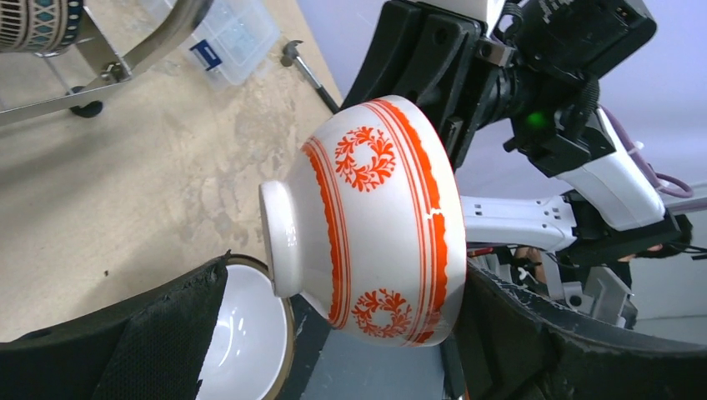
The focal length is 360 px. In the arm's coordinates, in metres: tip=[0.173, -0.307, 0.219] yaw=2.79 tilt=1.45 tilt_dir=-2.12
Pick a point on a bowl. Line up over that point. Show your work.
Bowl: pixel (362, 212)
Going straight down, the gripper lands at: (86, 317)
Error right in the image ≈ -0.029 m (as if seen from straight overhead; perspective puts the point's pixel right of the landing spot)
Error up in the image ≈ 0.003 m
Image right, in the arm's axes = (cos(yaw), sin(yaw)) = (cos(2.79), sin(2.79)) = (-0.939, 0.344)
Image up, in the arm's axes = (-sin(yaw), cos(yaw)) = (-0.344, -0.939)
Move = error right * image right + error up * image up = -0.029 * (-0.939, 0.344) + 0.003 * (-0.344, -0.939) = (0.026, -0.013) m
Target = tip + move = (0.173, -0.307) + (0.026, -0.013) = (0.199, -0.320) m
Distance to move = sqrt(0.026^2 + (-0.013)^2) = 0.029 m
Already lined up (within 0.02 m)? 0.029 >= 0.02, so no
